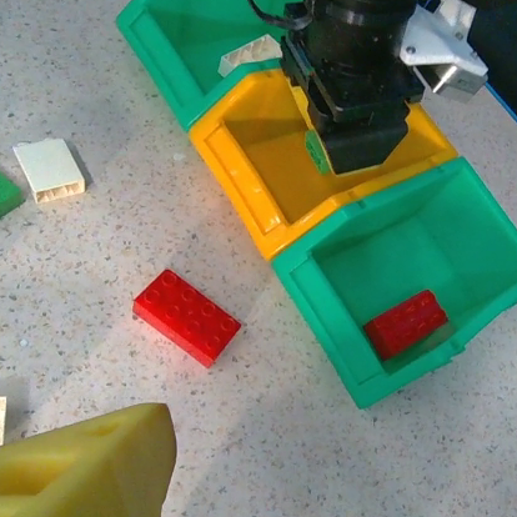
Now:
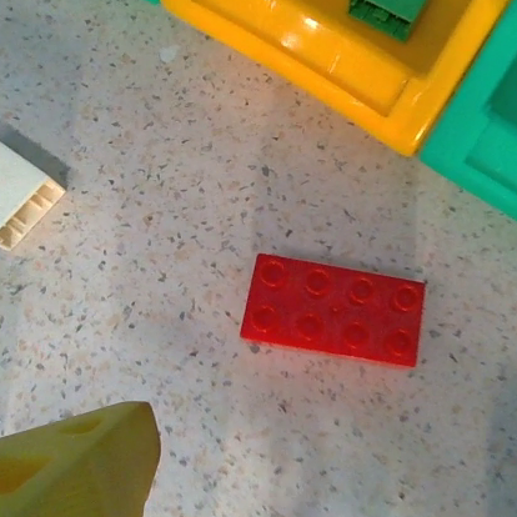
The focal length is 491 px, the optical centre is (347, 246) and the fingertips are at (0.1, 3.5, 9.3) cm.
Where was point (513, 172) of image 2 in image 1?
[312, 294]
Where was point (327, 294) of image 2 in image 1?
[190, 302]
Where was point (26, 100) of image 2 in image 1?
[92, 140]
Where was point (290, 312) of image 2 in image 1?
[166, 301]
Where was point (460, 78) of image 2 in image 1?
[303, 233]
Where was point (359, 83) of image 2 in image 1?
[260, 215]
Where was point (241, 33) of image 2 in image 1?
[219, 167]
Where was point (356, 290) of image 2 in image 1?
[206, 309]
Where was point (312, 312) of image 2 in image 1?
[177, 306]
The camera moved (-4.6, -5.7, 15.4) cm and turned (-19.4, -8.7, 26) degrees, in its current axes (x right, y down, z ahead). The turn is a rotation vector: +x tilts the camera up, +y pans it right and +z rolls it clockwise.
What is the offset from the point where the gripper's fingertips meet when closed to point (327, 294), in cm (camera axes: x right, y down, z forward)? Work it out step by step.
Match in image 1: (190, 302)
Lens distortion: small
With the camera's turn undone = (190, 302) rotated by (19.4, 8.7, -26) degrees = (269, 185)
Parallax in y = 185 - 294 = -109 px
Pixels from centre = 185 - 246 = -61 px
Depth = (focal length * move down - pixels from centre * move ahead) / parallax = (491 * (-5.7) - (-61) * 15.4) / (-109) = (-2798.7 - (-939.4)) / (-109) = -1859.3 / (-109) = 17.1 cm
Right of the camera = (x - centre x) * depth / focal length = (327 - 347) * 17.1 / 491 = -0.7 cm
Down from the camera = (y - centre y) * depth / focal length = (294 - 246) * 17.1 / 491 = 1.7 cm
Offset = (right, down, depth) - fingertips = (-0.7, 1.7, 17.1) - (0.1, 3.5, 9.3) = (-0.8, -1.8, 7.8) cm
Between the fingers? no
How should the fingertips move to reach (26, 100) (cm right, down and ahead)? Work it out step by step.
Match in image 1: (92, 140)
Lens distortion: small
With the camera's turn undone = (92, 140) rotated by (19.4, 8.7, -26) degrees = (102, 83)
Parallax in x = 102 - 26 = 76 px
Pixels from centre = 102 - 347 = -245 px
Depth = (focal length * move right - pixels from centre * move ahead) / parallax = (491 * (-4.6) - (-245) * 15.4) / 76 = (-2258.6 - (-3773)) / 76 = 1514.4 / 76 = 19.9 cm
Right of the camera ≈ -13.2 cm
Down from the camera ≈ -6.0 cm
Offset = (right, down, depth) - fingertips = (-13.2, -6.0, 19.9) - (0.1, 3.5, 9.3) = (-13.3, -9.5, 10.6) cm
Between the fingers? no
